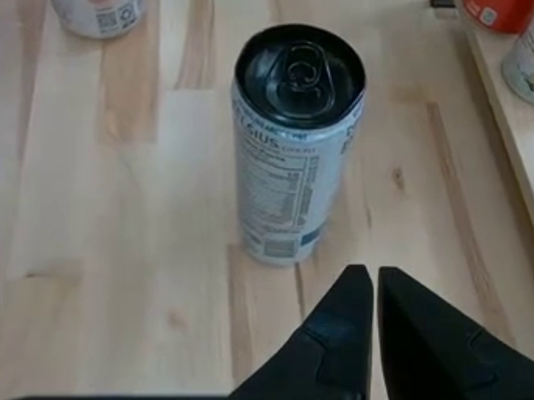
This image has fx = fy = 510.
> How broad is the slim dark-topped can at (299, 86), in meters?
0.052
